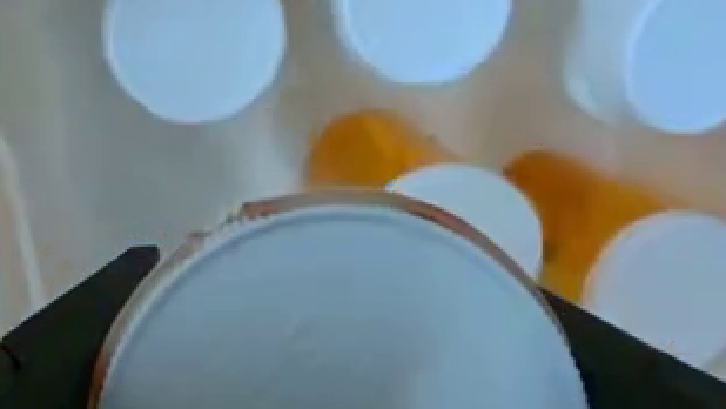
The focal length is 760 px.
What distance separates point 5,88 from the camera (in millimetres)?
206

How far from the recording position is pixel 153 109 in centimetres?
15.2

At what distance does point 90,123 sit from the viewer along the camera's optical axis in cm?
21.6

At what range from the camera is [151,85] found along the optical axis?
5.95 inches

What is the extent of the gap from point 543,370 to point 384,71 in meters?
0.098

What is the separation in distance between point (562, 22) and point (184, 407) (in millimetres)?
204

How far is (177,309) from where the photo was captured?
0.249 ft

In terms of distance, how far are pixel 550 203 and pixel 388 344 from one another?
0.539 feet

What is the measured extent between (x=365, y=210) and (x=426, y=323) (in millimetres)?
13

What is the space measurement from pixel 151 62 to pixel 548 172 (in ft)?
0.463

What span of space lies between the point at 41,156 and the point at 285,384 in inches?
6.47

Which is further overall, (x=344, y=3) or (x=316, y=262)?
(x=344, y=3)

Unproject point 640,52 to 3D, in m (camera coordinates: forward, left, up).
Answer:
(0.183, -0.062, 0.035)

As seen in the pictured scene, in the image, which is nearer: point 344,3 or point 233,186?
point 344,3

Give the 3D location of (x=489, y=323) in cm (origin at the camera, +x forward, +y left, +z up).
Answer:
(7.8, -1.2, -1.2)

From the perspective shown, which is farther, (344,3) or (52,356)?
(344,3)

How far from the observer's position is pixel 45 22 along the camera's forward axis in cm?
20.3

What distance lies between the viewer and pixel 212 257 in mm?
77

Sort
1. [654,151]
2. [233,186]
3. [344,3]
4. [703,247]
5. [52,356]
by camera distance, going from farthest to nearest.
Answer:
[654,151] > [233,186] > [703,247] > [344,3] > [52,356]

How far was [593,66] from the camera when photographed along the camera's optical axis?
18.5 cm

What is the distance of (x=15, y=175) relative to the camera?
0.703 ft

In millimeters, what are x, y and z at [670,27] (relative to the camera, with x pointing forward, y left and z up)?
(182, -69, 41)

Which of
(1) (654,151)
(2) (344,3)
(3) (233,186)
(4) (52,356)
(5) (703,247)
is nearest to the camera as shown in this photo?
(4) (52,356)
